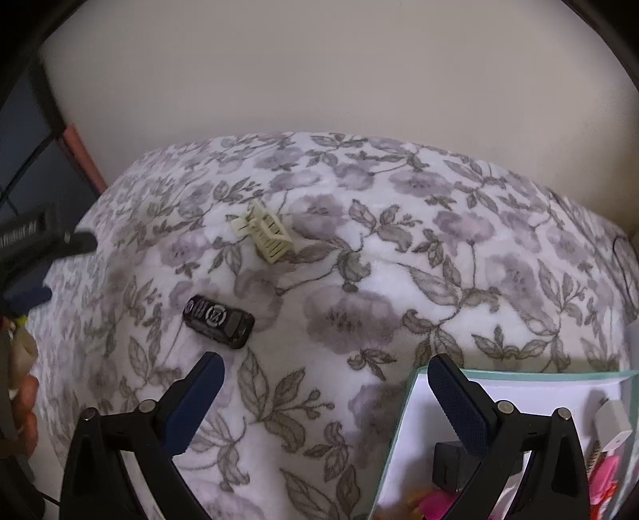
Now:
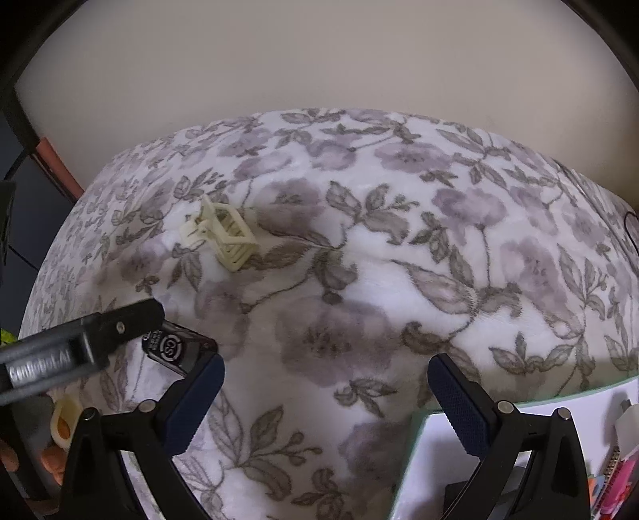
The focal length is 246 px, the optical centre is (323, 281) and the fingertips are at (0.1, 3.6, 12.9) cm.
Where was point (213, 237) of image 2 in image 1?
[259, 233]
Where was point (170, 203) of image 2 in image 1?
[209, 202]
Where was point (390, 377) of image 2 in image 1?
[391, 349]
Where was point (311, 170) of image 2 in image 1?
[337, 188]
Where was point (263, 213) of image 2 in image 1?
[297, 219]
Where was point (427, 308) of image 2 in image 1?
[422, 299]
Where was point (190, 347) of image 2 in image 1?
[233, 315]
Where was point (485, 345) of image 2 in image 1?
[468, 332]
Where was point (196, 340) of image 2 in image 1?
[239, 311]
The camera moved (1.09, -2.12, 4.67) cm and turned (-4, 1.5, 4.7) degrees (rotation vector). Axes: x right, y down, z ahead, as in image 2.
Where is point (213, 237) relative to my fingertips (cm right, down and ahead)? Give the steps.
In image 1: (259, 233)
Lens distortion: too large to triangulate
Estimated depth ≈ 15.6 cm
Right of the camera ≈ -7.6 cm
Down from the camera ≈ -3.0 cm
From the fingertips = (right, down, depth) − fingertips = (-7.6, -3.0, 15.6) − (0.1, 3.6, 12.9) = (-7.7, -6.6, 2.7) cm
Would the fingertips close on that exact spot? no
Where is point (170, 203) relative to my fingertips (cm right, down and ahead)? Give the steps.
In image 1: (209, 202)
Lens distortion: too large to triangulate
Estimated depth ≈ 24.6 cm
Right of the camera ≈ -18.7 cm
Down from the camera ≈ -9.6 cm
From the fingertips = (right, down, depth) − fingertips = (-18.7, -9.6, 24.6) − (0.1, 3.6, 12.9) = (-18.8, -13.2, 11.7) cm
Would the fingertips close on that exact spot? no
